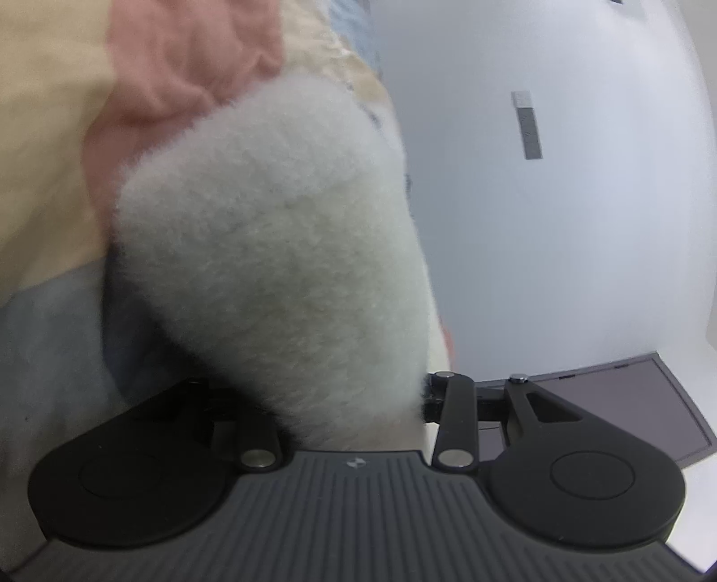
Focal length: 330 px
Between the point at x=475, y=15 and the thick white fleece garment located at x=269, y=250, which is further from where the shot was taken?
point at x=475, y=15
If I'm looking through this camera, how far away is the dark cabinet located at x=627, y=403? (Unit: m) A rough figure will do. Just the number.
1.31
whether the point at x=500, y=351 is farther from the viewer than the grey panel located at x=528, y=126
Yep
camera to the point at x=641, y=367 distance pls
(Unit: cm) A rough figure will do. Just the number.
150
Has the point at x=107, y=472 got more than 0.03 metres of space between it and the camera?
Yep
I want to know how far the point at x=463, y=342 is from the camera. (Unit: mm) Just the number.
1864
